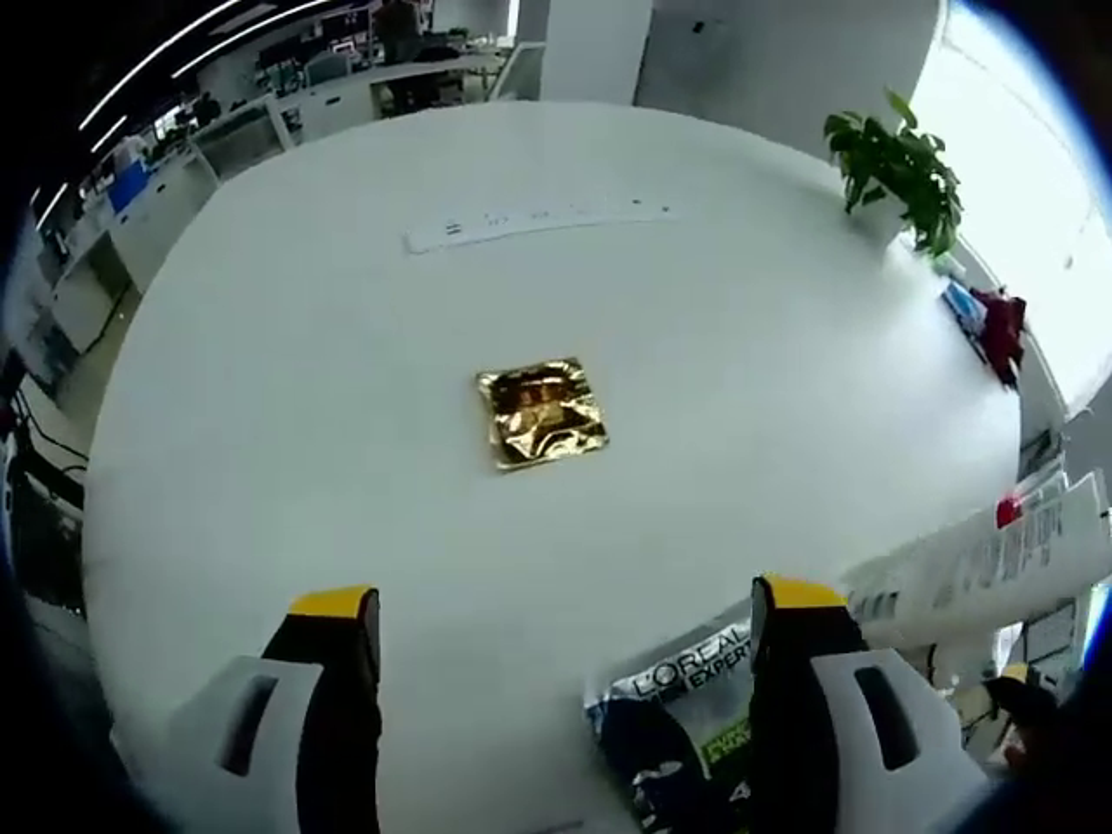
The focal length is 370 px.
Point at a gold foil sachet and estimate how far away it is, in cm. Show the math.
Pixel: (541, 414)
Endpoints: (490, 423), (595, 398)
Span in pixels = sqrt((595 - 490)^2 + (423 - 398)^2) = 108 px
Actual span: about 6.2 cm
Depth = focal length * actual span / span in pixels = 370 * 6.2 / 108 = 21.2 cm
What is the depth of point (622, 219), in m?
0.323
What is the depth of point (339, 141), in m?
0.451
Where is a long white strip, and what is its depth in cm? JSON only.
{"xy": [539, 223], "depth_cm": 30.3}
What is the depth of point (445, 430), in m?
0.195
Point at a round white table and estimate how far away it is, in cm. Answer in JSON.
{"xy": [261, 400], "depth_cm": 18.8}
